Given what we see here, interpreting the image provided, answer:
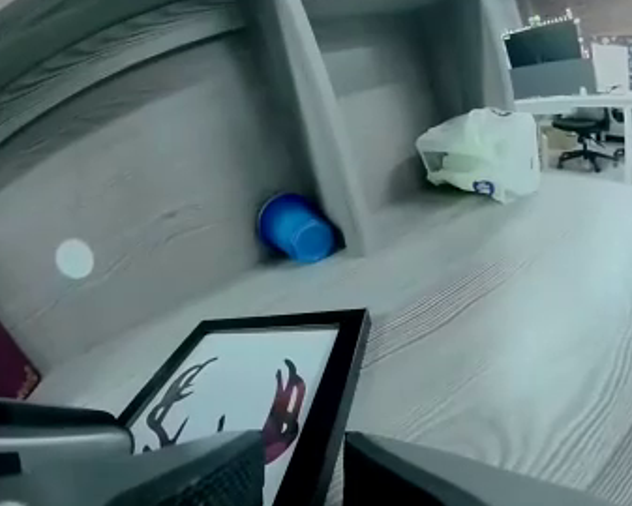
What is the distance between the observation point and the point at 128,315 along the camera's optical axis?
0.317m

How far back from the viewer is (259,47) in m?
0.285

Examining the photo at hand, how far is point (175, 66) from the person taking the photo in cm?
28.1

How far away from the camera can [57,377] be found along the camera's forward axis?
10.13 inches

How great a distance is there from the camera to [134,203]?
298 millimetres

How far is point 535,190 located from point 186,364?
41.8cm

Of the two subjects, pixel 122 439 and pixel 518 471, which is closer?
pixel 518 471

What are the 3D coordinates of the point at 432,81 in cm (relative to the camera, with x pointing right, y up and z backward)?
(17.8, 26.8, -39.9)

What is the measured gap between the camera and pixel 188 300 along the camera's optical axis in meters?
0.335

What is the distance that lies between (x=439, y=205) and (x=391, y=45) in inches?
9.57

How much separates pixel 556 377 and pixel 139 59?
43.7 centimetres

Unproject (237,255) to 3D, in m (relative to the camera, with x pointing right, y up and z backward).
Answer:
(-0.102, -0.002, -0.360)

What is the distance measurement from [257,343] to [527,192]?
1.135 feet

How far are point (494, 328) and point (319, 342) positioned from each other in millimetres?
105

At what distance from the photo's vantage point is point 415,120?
1.348 ft

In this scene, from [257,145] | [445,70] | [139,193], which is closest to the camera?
[139,193]

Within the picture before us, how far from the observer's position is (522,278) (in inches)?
6.97

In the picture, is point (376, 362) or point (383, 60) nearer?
point (376, 362)

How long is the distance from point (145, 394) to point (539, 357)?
251 mm

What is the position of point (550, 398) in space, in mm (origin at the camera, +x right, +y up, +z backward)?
(107, -61, -97)

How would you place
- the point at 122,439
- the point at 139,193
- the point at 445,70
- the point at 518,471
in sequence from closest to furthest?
the point at 518,471, the point at 122,439, the point at 139,193, the point at 445,70

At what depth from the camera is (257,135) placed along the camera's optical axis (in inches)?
13.28

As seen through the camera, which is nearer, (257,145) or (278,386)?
(278,386)
